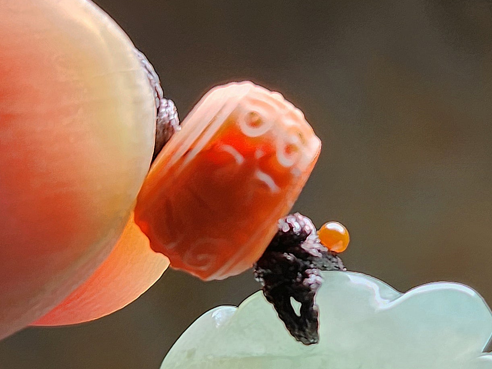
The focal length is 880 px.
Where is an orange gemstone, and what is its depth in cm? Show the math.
Pixel: (226, 180)
Opposite edges: (171, 265), (282, 96)
Size in the image = √((282 − 171)² + (265 − 96)²) = 202 px
True size ≈ 1.0 cm
Depth = focal length × true size / size in the image = 880 × 1.0 / 202 = 4.4 cm
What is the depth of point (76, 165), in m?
0.040
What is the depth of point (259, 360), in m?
0.054
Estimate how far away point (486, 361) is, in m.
0.052
